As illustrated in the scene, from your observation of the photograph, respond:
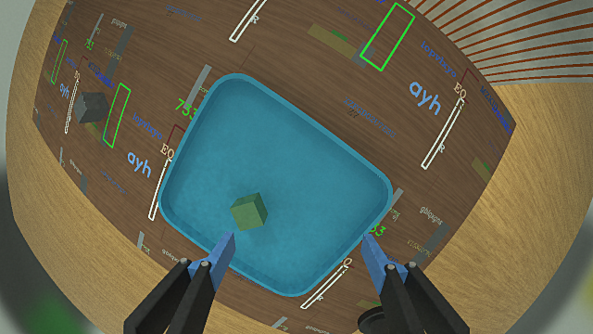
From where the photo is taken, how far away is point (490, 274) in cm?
122.3

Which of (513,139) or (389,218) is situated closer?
(389,218)

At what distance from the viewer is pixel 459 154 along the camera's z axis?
0.290 meters

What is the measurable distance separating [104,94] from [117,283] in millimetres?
2230

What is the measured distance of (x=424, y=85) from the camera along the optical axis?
270mm

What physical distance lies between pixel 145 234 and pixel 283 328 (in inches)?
14.25

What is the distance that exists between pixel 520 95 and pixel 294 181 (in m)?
1.783

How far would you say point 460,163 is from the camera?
29.4 centimetres

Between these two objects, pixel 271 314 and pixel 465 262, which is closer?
pixel 271 314

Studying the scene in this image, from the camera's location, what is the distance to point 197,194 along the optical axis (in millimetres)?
320

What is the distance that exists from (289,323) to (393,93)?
1.582ft

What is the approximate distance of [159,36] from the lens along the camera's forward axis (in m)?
0.265

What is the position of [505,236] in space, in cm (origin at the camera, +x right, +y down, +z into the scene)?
(173.4, 57.3, 113.2)

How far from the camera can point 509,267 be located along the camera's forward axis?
1.213m

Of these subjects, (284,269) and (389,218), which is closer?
(389,218)

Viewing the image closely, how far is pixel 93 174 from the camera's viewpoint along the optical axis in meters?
0.329

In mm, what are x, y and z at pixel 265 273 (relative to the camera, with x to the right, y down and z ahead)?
(-55, 187, 349)
